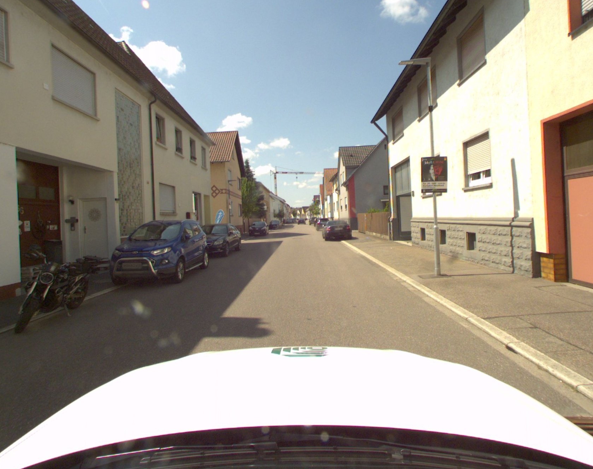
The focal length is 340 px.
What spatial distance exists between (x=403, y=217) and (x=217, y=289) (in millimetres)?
13703

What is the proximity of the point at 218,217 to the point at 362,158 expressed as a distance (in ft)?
63.5

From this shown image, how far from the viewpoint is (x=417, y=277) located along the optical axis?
8.15 metres

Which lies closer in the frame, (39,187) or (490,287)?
(490,287)

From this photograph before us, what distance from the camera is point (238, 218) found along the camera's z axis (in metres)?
34.9

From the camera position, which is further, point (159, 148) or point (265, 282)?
point (159, 148)

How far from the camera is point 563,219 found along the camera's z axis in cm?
673

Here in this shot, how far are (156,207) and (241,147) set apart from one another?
851 inches

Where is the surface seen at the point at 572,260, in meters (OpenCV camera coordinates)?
(5.26, 0.47, 6.60)

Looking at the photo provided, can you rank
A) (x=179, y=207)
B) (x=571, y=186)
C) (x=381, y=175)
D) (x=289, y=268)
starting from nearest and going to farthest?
(x=571, y=186) → (x=289, y=268) → (x=179, y=207) → (x=381, y=175)

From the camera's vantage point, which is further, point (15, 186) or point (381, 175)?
point (381, 175)

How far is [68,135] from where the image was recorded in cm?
940

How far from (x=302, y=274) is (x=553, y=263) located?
18.2ft

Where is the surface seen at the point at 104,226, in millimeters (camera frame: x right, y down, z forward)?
(-6641, -296, 11858)

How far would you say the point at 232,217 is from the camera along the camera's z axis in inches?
1233

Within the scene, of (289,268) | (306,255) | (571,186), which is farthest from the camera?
(306,255)

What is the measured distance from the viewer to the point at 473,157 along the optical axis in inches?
384

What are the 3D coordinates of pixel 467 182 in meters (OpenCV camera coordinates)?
(5.07, -1.52, 10.17)

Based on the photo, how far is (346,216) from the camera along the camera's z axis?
3827 centimetres

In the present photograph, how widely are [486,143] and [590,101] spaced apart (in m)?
3.50

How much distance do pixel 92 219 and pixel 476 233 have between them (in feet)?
40.2

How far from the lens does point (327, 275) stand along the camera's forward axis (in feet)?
29.7

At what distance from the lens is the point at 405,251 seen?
13.4m
